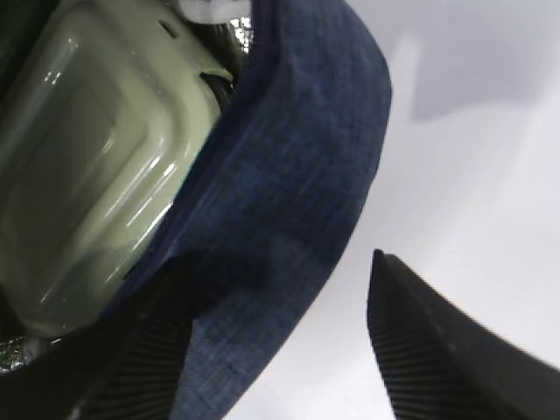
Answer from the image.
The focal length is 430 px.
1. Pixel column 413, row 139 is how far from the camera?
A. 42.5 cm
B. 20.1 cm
B
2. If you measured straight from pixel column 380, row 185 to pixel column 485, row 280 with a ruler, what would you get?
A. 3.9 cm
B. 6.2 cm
B
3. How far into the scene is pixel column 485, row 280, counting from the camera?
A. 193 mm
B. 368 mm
A
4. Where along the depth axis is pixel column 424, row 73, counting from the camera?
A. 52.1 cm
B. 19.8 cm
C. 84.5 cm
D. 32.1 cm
B
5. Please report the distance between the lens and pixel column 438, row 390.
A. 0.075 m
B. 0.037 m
A
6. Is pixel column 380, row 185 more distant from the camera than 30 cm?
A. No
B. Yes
A
